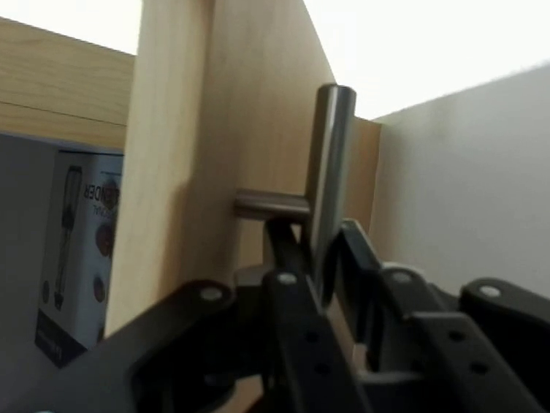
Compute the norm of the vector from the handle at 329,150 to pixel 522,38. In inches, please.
16 inches
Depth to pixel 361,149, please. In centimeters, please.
55 centimeters
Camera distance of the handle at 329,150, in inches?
6 inches
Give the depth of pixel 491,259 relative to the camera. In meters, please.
0.48 meters
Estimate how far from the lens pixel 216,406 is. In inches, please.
5 inches
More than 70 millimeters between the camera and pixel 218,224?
yes
